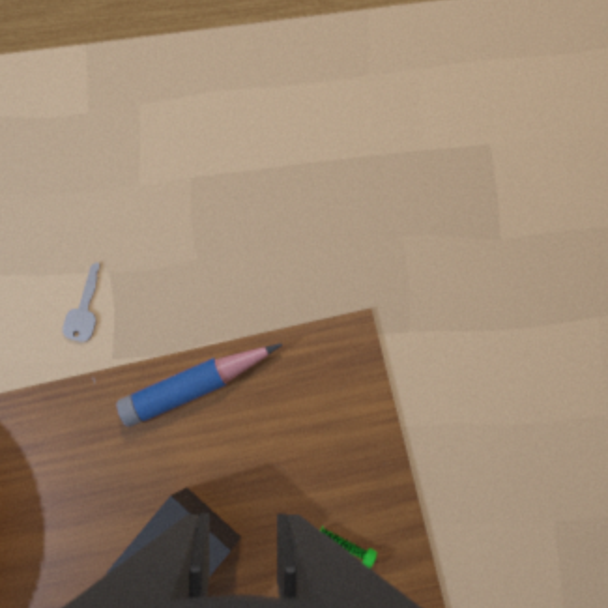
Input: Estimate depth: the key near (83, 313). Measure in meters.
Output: 0.430
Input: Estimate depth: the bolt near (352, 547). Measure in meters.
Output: 0.397
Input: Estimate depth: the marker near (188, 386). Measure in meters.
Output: 0.404
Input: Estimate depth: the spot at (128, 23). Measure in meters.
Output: 1.352
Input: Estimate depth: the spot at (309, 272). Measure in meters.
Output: 0.429
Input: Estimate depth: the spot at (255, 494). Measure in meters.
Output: 0.410
